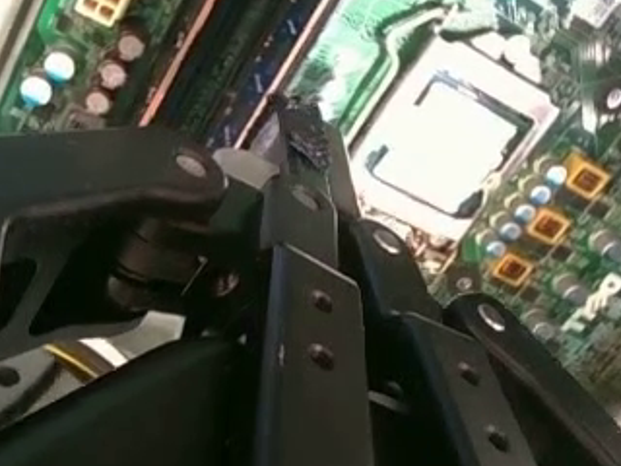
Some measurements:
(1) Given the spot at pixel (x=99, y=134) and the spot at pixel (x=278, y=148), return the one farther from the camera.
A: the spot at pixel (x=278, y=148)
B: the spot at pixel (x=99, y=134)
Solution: A
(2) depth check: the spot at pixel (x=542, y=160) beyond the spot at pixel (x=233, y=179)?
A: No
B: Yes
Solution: B
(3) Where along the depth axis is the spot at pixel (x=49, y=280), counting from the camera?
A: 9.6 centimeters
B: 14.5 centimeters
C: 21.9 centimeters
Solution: A
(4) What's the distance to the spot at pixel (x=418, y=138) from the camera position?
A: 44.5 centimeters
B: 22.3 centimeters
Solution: B
